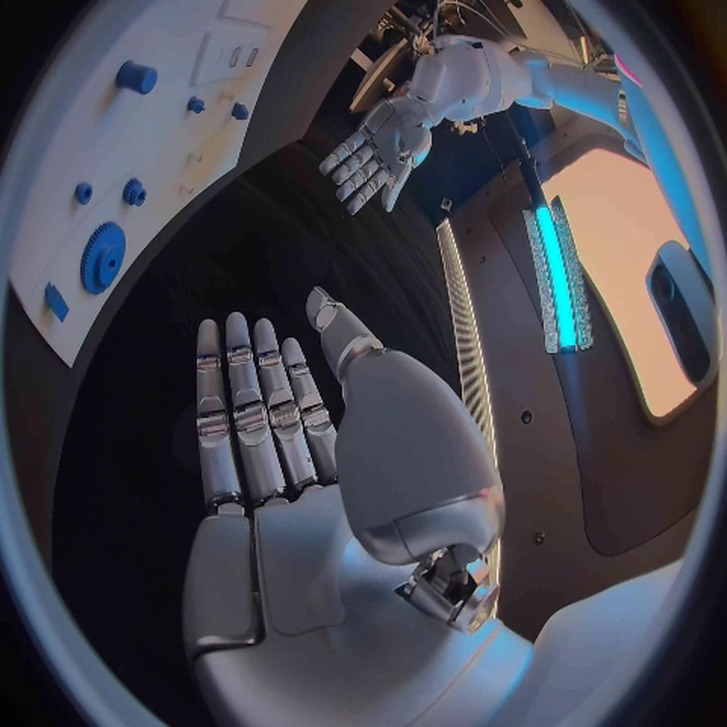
### hey which is further back, the spot at pixel (509, 464) or the spot at pixel (477, 176)
The spot at pixel (477, 176)

### Find the real distance, not the image one, between the spot at pixel (277, 291) and the spot at pixel (509, 464). A rough figure will do.
About 138 cm

### Depth reading at the spot at pixel (267, 206)? A rough figure will do.
About 65 cm

### What's the as-the-crow-flies distance from the spot at pixel (267, 206) to the spot at pixel (326, 221)? A rough figure will do.
About 31 cm

